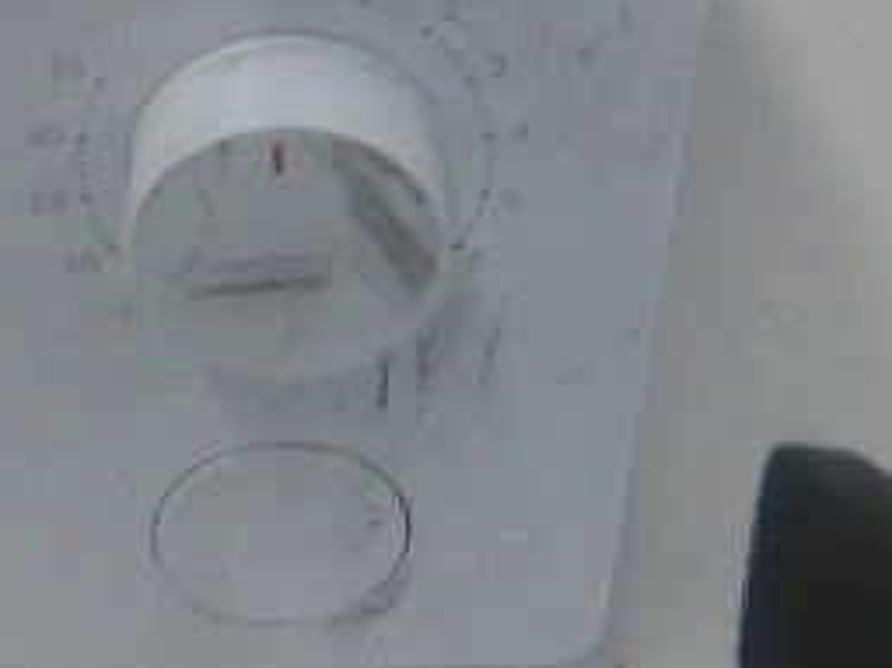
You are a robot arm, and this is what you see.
### Would a 1 inch gap between the fingers be too small for the round button?
Yes

### Up or down in the image: which way must the timer knob move to reach the round button?
Down

### left or right: which way must the timer knob shift to be centred horizontally in the frame?
Right

